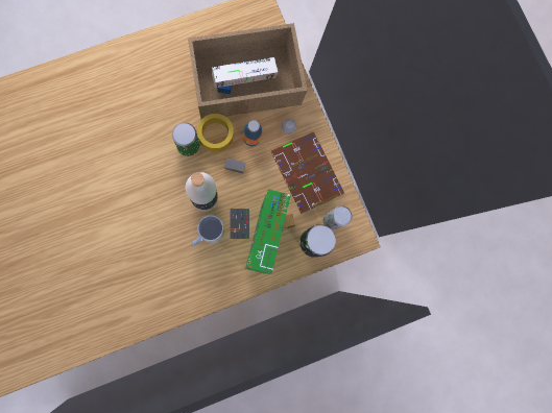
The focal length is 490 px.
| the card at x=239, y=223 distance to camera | 1.40 m |
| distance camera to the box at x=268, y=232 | 1.13 m |
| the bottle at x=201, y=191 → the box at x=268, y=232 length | 0.19 m |
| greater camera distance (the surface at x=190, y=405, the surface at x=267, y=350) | the surface at x=267, y=350 |
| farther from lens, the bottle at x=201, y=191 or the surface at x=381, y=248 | the surface at x=381, y=248 |
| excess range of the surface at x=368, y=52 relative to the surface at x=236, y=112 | 0.29 m |
